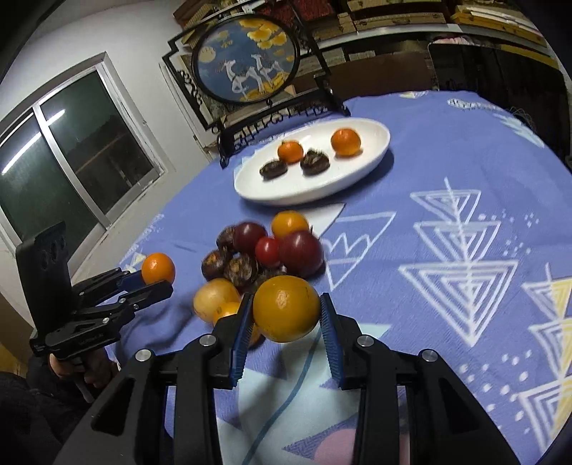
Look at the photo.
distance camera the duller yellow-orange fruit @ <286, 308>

roughly 4.3 in

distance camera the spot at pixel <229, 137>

roughly 23.2 in

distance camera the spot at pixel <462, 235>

roughly 5.8 in

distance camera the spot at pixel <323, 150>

roughly 14.3 in

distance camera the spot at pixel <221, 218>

roughly 13.6 in

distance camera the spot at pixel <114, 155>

roughly 40.5 in

